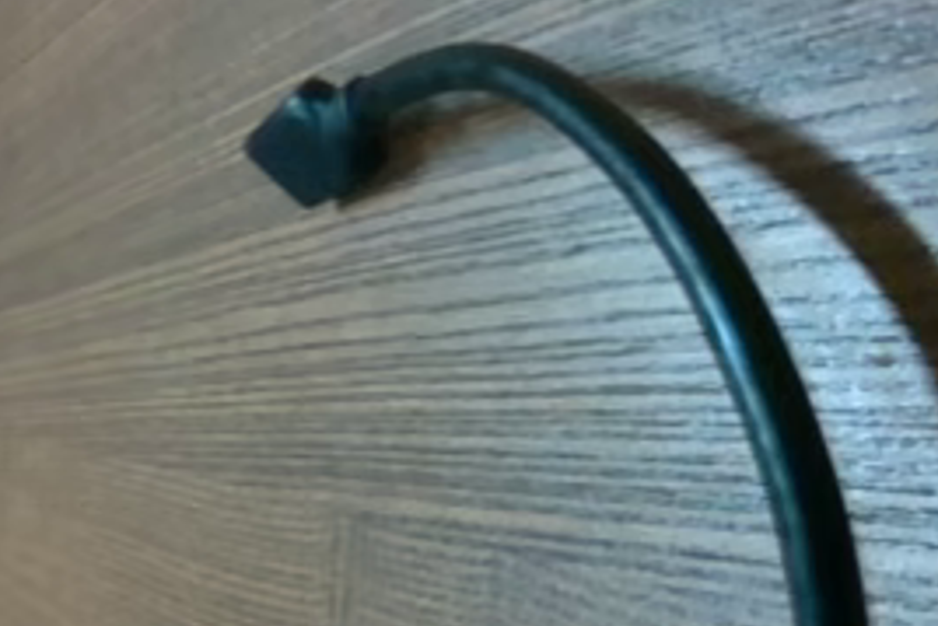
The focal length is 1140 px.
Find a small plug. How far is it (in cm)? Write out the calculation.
Position in the image: (320, 152)
Edge pixels: (282, 102), (361, 181)
Apparent size = √((361 − 282)² + (181 − 102)²) = 112 px
True size ≈ 1.7 cm
Depth = focal length × true size ÷ apparent size = 1140 × 1.7 ÷ 112 = 17.3 cm
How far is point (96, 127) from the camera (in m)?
0.27
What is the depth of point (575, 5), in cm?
13.9
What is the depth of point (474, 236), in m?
0.15
